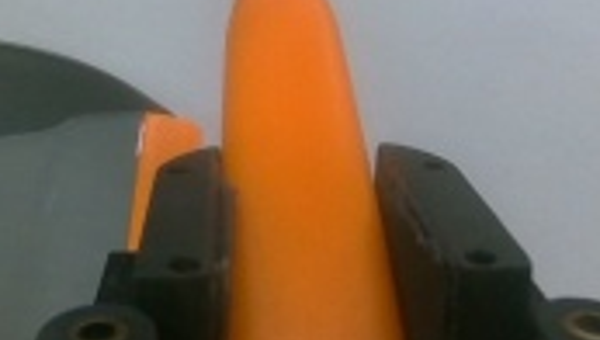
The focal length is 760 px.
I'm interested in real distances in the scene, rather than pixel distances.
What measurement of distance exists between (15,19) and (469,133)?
0.158 m

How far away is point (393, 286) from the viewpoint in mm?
91

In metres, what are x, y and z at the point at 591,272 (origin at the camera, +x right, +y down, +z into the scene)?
(0.071, 0.025, 0.191)

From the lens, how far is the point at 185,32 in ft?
0.846

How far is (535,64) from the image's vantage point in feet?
0.861

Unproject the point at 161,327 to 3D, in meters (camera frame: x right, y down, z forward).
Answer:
(-0.014, 0.016, 0.074)

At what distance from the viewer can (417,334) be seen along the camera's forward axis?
0.082m

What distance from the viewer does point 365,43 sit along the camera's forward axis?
263mm

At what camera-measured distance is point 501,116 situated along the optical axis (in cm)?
23.8

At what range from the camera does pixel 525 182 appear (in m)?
0.215

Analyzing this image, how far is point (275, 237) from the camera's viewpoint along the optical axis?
9.4 centimetres

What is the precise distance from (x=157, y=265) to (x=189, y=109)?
15.3cm

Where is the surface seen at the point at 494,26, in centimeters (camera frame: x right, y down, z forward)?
(6.9, -5.2, 27.9)

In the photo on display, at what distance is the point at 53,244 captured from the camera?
0.180m

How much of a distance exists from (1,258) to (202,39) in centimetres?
11.1
